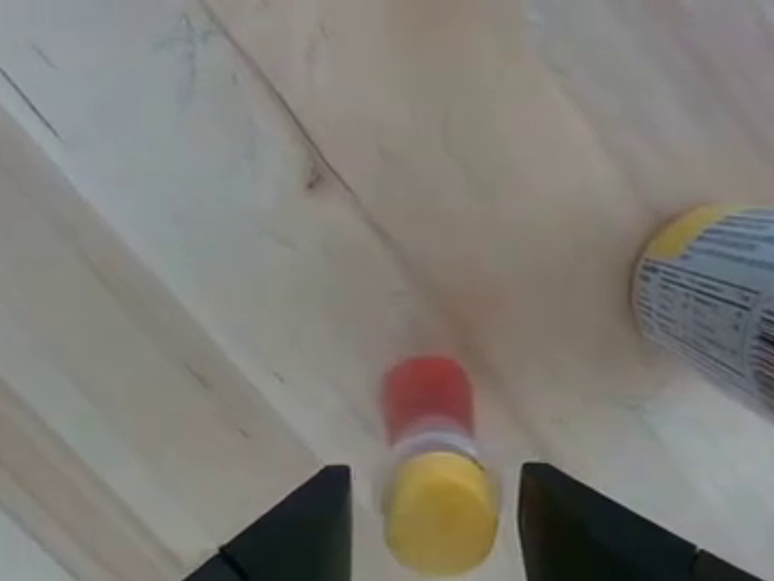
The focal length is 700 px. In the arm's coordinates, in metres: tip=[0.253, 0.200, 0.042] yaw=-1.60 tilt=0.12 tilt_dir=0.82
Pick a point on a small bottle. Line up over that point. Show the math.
Small bottle: at (434, 494)
Going straight down, the gripper lands at: (453, 502)
Offset right in the image ≈ -0.002 m
Offset up in the image ≈ 0.007 m
Image right, in the arm's axes = (cos(yaw), sin(yaw)) = (cos(-1.60), sin(-1.60)) = (-0.029, -1.000)
Image up, in the arm's axes = (-sin(yaw), cos(yaw)) = (1.000, -0.029)
Move = offset right × image right + offset up × image up = -0.002 × (-0.029, -1.000) + 0.007 × (1.000, -0.029) = (0.007, 0.002) m
Target = tip + move = (0.253, 0.200) + (0.007, 0.002) = (0.260, 0.202) m
Length of the move = √(0.007² + 0.002²) = 0.007 m
Lined up to begin with (within 0.02 m)? 0.007 < 0.02, so yes
